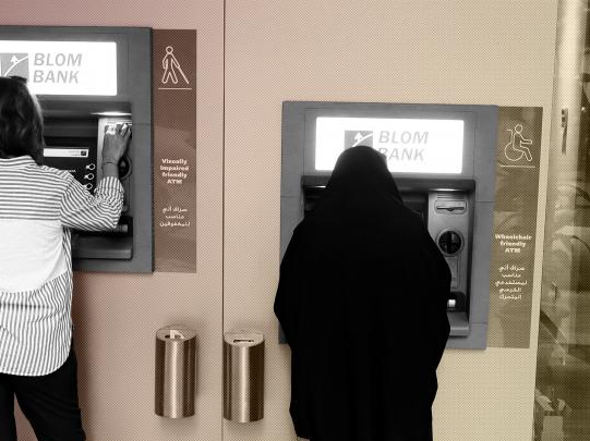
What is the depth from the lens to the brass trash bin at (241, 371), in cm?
270.1
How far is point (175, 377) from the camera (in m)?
2.723
